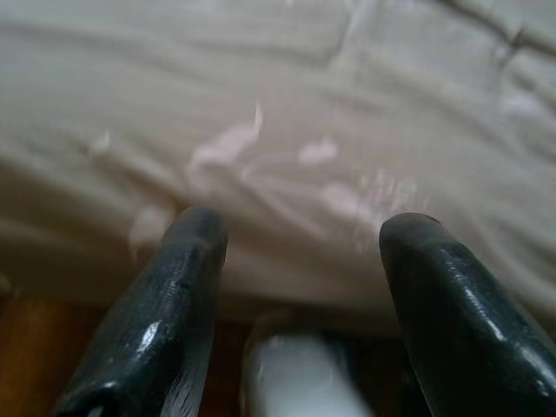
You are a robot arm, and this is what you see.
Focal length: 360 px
spatial distance the surface at x=486, y=132 to the surface at x=546, y=97 ... 7 centimetres
measured depth of the surface at x=382, y=214 ... 24 centimetres
the surface at x=486, y=132 camera distance ... 27 centimetres
the surface at x=216, y=172 camera distance ... 24 centimetres
the surface at x=546, y=97 depth from viewpoint ... 29 centimetres
deeper of the surface at x=404, y=311 and the surface at x=452, y=132 ... the surface at x=452, y=132
the surface at x=347, y=81 z distance from camera ... 28 centimetres
